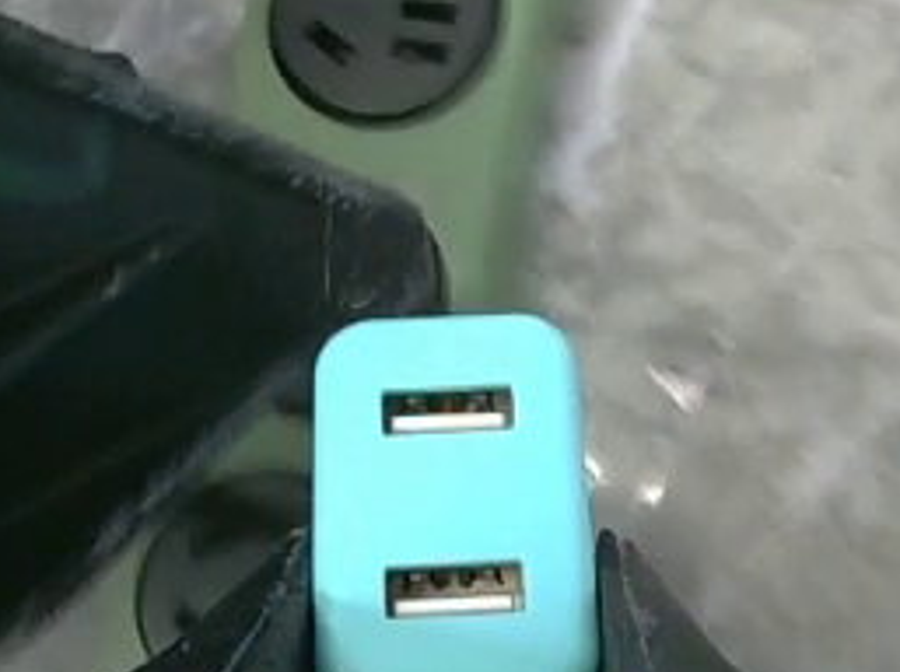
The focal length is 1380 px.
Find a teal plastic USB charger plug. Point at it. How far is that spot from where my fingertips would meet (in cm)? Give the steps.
Where the fingertips would meet: pixel (460, 576), depth ≈ 14.9 cm
Teal plastic USB charger plug: pixel (457, 596), depth ≈ 12.6 cm
Forward = object depth − fingertip depth = 12.6 − 14.9 = -2.3 cm
Right of the fingertips ≈ 0.1 cm
Down from the fingertips ≈ -0.1 cm
Distance = √(forward² + right² + down²) = √((-2.3)² + 0.1² + (-0.1)²) = 2.3 cm
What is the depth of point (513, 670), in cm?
10.5
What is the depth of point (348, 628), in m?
0.117
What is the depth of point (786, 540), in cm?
21.9
